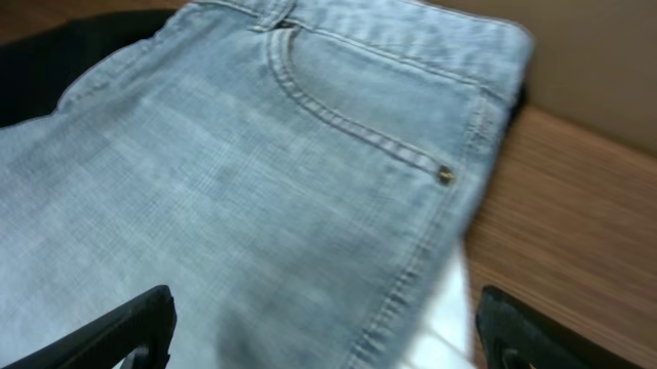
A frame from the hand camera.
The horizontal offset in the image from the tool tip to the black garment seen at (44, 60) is 18.9 cm to the left.
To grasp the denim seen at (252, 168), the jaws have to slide left.
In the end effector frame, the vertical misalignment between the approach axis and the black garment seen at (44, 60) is 5.0 cm up.
